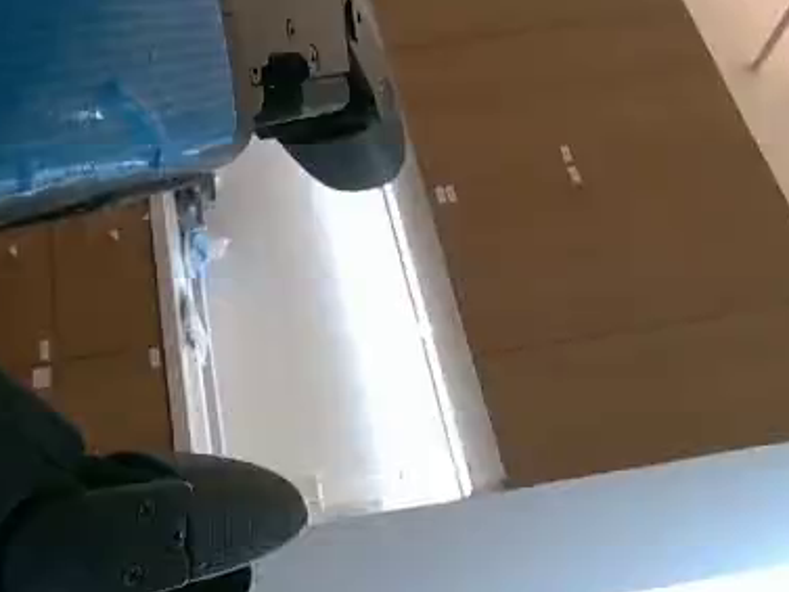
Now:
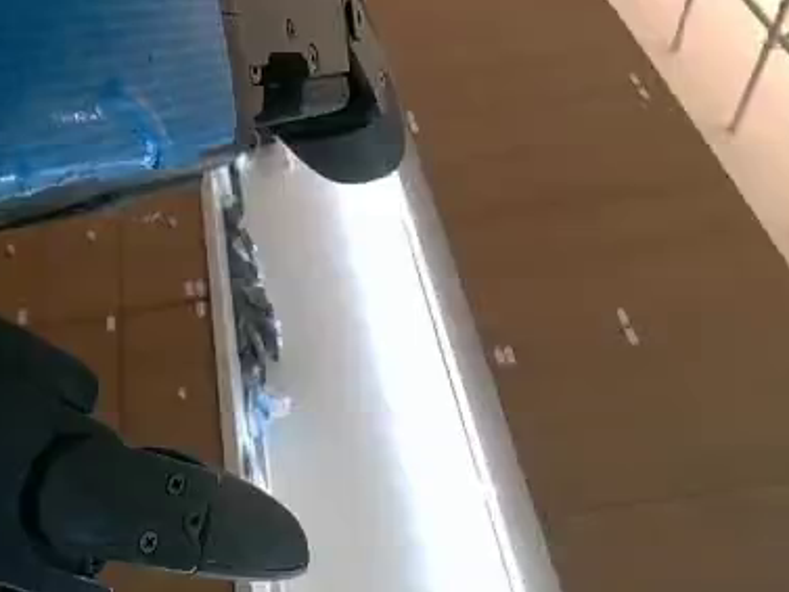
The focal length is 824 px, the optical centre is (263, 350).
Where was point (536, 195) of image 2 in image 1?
[486, 23]
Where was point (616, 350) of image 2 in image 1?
[559, 193]
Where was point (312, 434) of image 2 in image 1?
[251, 276]
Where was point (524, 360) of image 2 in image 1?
[466, 200]
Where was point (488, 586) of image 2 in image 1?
[423, 424]
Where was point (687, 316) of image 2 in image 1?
[631, 155]
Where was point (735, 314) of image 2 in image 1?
[678, 153]
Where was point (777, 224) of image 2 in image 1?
[728, 58]
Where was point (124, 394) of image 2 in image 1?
[55, 237]
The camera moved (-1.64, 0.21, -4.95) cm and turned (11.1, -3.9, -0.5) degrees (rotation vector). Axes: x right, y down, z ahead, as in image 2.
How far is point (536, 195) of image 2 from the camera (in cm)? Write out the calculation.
Match in image 1: (486, 23)
Lens distortion: small
Corrected for the turn = (486, 23) rotated by (-11.1, 3.9, 0.5) degrees = (535, 194)
Shift in x = 535 - 536 = -1 px, too small to triangulate
Depth: about 270.9 cm
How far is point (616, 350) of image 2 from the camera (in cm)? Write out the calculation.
Match in image 1: (559, 193)
Lens distortion: small
Corrected for the turn = (559, 193) rotated by (-11.1, 3.9, 0.5) degrees = (619, 355)
Shift in y = 355 - 350 = 5 px, too small to triangulate
Depth: about 227.0 cm
